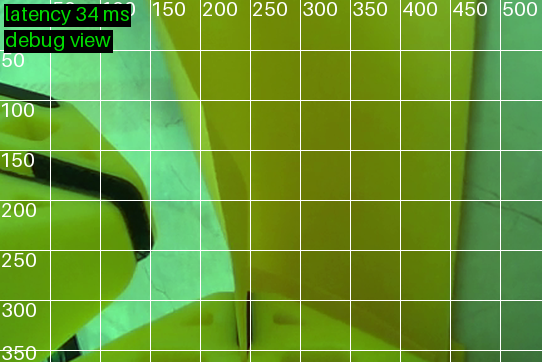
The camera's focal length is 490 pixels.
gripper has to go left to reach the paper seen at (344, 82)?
no
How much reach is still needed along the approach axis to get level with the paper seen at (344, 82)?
1.4 cm
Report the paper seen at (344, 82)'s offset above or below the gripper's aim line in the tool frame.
up 4.2 cm
